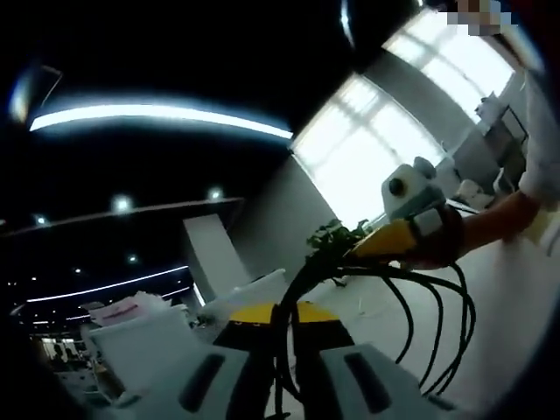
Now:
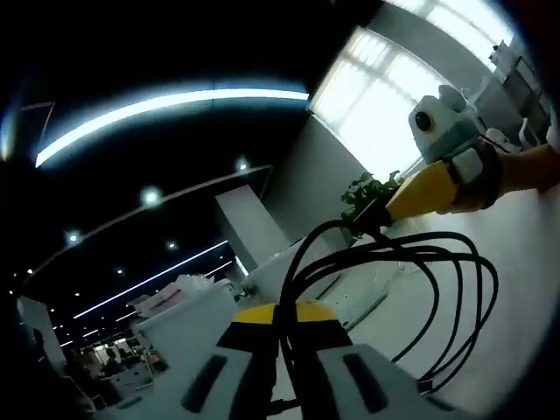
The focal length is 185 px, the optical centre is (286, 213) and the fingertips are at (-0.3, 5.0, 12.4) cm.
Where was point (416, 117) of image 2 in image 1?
[390, 183]
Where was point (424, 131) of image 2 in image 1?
[396, 196]
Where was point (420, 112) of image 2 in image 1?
[395, 178]
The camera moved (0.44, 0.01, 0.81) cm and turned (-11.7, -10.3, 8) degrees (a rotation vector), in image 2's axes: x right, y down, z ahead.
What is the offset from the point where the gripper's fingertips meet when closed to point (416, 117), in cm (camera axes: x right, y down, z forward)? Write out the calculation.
Match in image 1: (390, 183)
Lens distortion: too large to triangulate
Depth by eye: about 14.3 cm
Right of the camera: about 14.3 cm
Down from the camera: about -10.4 cm
Offset = (right, down, depth) - fingertips = (14.3, -10.4, 14.3) - (-0.3, 5.0, 12.4) = (14.6, -15.4, 1.9) cm
Between the fingers? no
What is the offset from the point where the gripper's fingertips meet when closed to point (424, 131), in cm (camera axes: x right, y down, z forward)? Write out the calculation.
Match in image 1: (396, 196)
Lens distortion: too large to triangulate
Depth by eye: about 14.4 cm
Right of the camera: about 15.1 cm
Down from the camera: about -8.9 cm
Offset = (right, down, depth) - fingertips = (15.1, -8.9, 14.4) - (-0.3, 5.0, 12.4) = (15.4, -13.9, 2.0) cm
Between the fingers? no
